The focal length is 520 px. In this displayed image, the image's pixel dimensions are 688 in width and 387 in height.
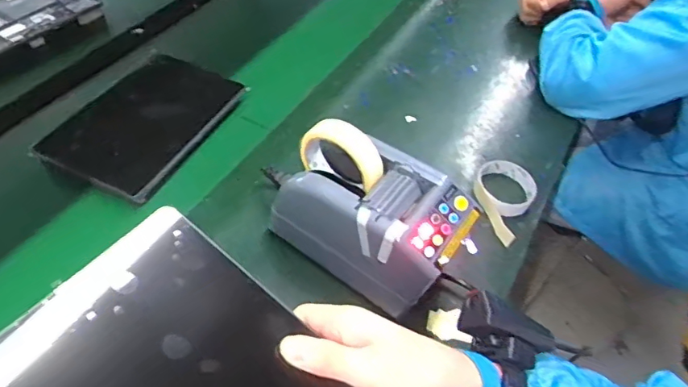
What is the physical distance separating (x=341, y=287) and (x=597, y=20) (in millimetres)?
641

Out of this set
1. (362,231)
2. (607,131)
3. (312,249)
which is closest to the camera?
(362,231)

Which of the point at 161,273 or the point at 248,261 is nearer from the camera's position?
the point at 161,273

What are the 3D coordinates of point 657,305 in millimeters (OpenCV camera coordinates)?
(913, 325, 1507)

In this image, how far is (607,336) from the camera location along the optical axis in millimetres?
1373

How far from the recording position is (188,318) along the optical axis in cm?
31.9

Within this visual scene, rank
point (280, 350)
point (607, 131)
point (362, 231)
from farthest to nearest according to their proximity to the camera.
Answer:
1. point (607, 131)
2. point (362, 231)
3. point (280, 350)

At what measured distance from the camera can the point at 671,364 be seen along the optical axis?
4.254 ft

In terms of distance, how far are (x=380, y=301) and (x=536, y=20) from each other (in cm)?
69.6

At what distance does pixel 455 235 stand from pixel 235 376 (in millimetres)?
284

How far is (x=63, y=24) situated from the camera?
86.5 centimetres

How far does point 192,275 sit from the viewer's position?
33.3cm

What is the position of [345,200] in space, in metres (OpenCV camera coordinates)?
(0.001, 0.007, 0.525)

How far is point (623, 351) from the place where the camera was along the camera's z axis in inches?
51.61

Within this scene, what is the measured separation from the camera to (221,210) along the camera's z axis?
2.157 ft

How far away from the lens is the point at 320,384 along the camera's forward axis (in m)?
0.324

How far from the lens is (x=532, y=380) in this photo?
374mm

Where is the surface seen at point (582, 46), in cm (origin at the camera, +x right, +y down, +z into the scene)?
(37.8, -23.3, 82.1)

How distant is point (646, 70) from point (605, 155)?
0.188 meters

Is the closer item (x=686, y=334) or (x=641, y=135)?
(x=641, y=135)

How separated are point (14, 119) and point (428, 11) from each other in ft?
2.466

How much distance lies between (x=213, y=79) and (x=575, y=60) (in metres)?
0.553

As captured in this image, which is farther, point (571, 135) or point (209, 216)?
point (571, 135)
